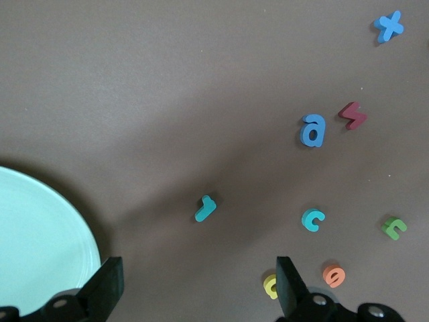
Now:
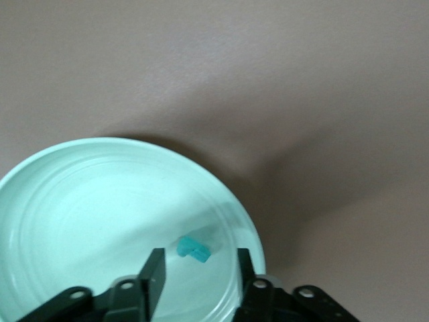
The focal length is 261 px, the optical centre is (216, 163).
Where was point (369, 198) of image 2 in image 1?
[184, 195]
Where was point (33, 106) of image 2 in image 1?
out of view
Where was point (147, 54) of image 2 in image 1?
out of view
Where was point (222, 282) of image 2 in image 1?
[76, 270]
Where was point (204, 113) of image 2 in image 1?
[46, 138]
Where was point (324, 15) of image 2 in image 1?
[128, 68]
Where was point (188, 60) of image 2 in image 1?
[27, 100]
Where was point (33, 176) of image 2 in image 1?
out of view
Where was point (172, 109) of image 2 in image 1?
[18, 136]
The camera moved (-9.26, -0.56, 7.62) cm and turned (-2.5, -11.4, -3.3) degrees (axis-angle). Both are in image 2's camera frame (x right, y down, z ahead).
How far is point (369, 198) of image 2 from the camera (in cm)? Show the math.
In image 1: (184, 195)
Lens distortion: small
Corrected for the turn = (184, 195) rotated by (2.5, 11.4, 3.3) degrees = (235, 183)
Parallax in x = 235 − 369 = -134 px
Pixels from centre = 235 − 216 = 19 px
Depth = (focal length × move right − pixels from centre × move ahead) / parallax = (261 × (-9.26) − 19 × 7.62) / (-134) = (-2416.86 − 144.78) / (-134) = -2561.64 / (-134) = 19.1 cm
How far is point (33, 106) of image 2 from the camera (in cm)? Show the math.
In image 1: out of view, so can't triangulate
Depth by eye ≈ 17.5 cm
